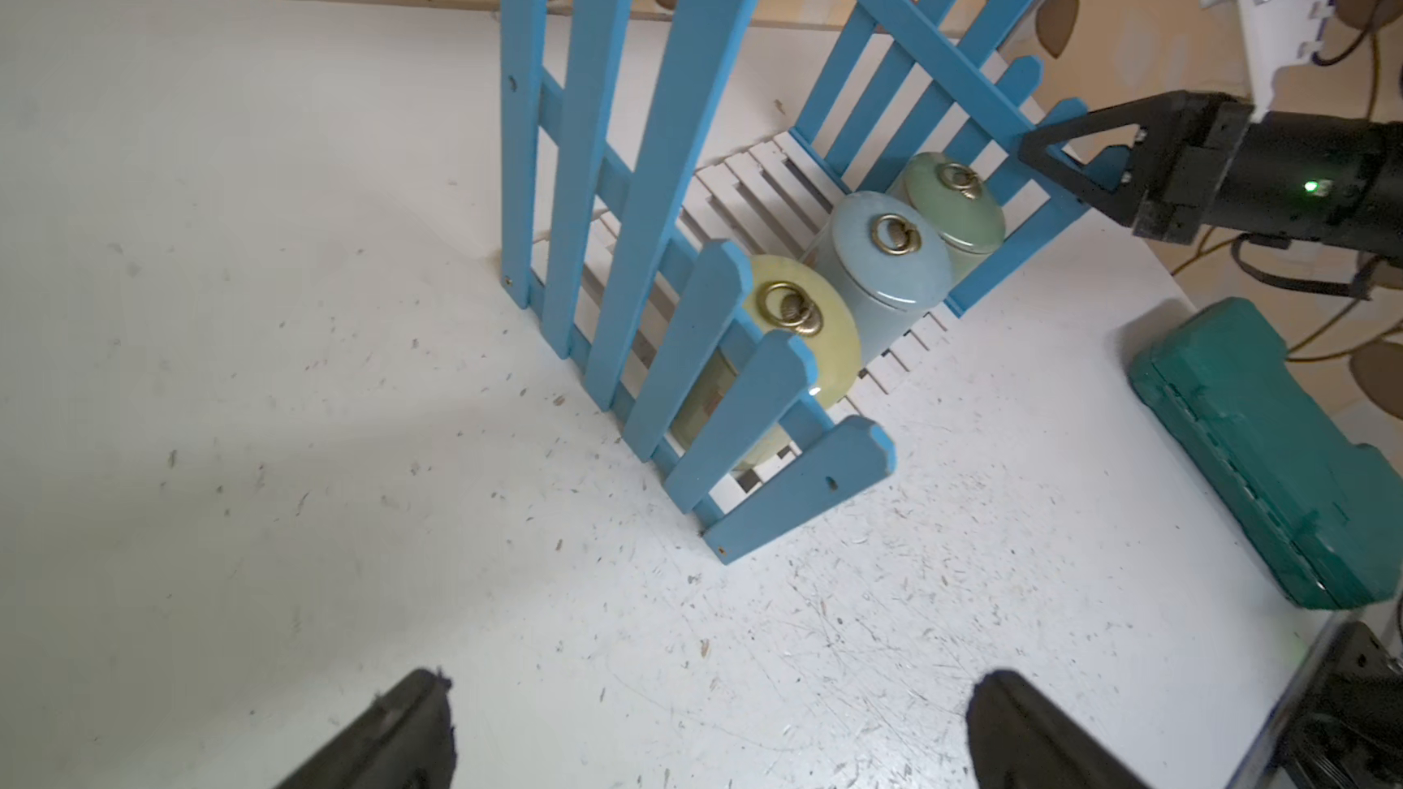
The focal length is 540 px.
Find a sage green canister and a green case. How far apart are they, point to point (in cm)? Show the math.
Sage green canister: pixel (937, 186), depth ≈ 34.6 cm
Green case: pixel (1315, 494), depth ≈ 44.8 cm
Offset in the image plane ≈ 40.8 cm
Depth offset = 44.8 − 34.6 = 10.2 cm
Total distance = √(offset in the image plane² + depth offset²) = √(40.8² + 10.2²) = 42.1 cm
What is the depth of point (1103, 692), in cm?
35.6
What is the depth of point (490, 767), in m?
0.231
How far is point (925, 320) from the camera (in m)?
0.452
